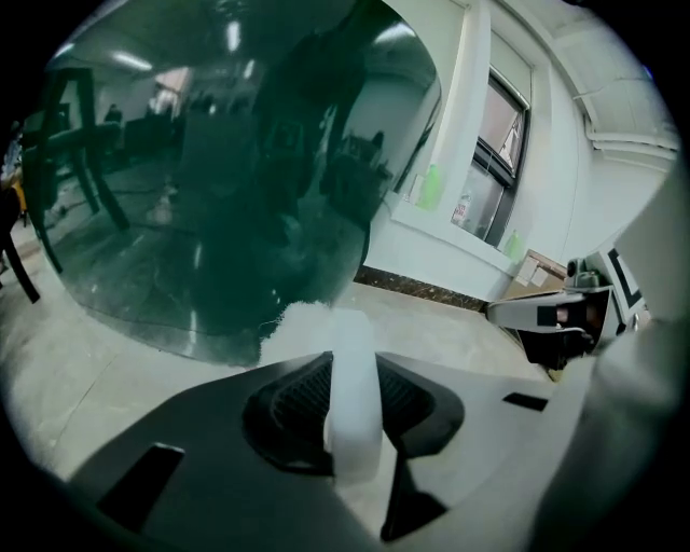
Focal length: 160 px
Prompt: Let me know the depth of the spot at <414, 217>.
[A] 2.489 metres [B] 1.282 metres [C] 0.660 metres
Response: C

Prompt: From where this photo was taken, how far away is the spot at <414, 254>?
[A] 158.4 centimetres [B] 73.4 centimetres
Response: B

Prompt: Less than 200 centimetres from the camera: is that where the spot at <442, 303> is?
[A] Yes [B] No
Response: A

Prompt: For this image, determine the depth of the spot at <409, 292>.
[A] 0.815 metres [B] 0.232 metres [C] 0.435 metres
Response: A

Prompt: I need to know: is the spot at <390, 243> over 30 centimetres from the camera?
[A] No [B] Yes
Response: B

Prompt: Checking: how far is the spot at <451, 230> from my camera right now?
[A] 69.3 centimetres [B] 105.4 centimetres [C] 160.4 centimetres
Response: A

